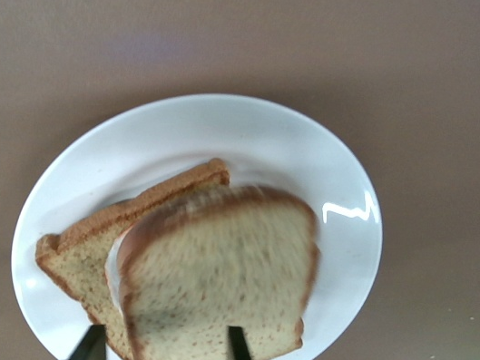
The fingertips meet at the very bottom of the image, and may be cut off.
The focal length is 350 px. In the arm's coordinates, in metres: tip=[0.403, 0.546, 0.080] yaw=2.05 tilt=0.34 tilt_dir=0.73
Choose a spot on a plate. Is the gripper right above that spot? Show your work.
Plate: pixel (271, 145)
Going straight down, the gripper lands at: (167, 313)
Gap right in the picture ~ 0.060 m
Gap up in the picture ~ 0.078 m
Picture right, in the arm's axes = (cos(yaw), sin(yaw)) = (cos(2.05), sin(2.05)) = (-0.461, 0.887)
Picture up, in the arm's axes = (-sin(yaw), cos(yaw)) = (-0.887, -0.461)
Move = gap right * picture right + gap up * picture up = 0.060 * (-0.461, 0.887) + 0.078 * (-0.887, -0.461) = (-0.097, 0.017) m
Goal = tip + move = (0.403, 0.546) + (-0.097, 0.017) = (0.306, 0.563) m
Length of the move = sqrt((-0.097)**2 + 0.017**2) = 0.098 m
Lined up (within 0.02 m)? 0.098 >= 0.02, so no
